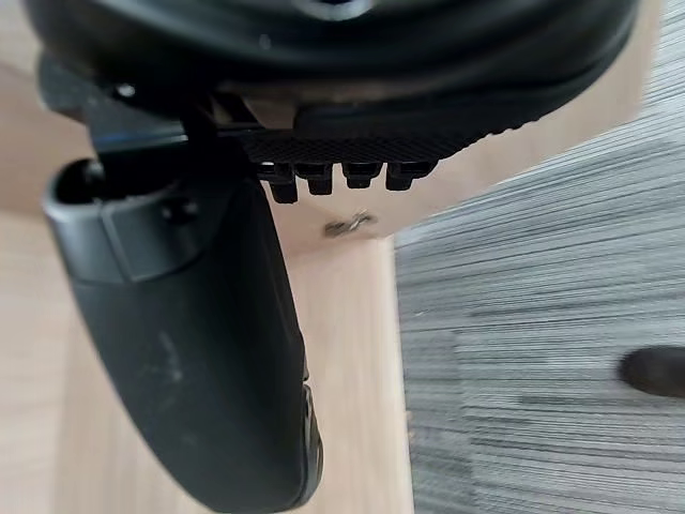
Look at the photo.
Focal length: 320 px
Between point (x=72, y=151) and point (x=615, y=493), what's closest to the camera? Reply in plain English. Pretty sure it's point (x=72, y=151).
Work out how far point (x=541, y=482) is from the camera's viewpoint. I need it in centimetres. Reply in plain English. It's roughly 50.6 cm from the lens.
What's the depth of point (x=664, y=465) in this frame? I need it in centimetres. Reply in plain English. Point (x=664, y=465) sits about 42.5 cm away.
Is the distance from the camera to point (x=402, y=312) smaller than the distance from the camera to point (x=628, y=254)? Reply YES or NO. NO.
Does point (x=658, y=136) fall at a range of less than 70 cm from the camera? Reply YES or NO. YES.
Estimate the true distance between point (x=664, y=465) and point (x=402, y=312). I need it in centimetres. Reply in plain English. approx 44.0 cm
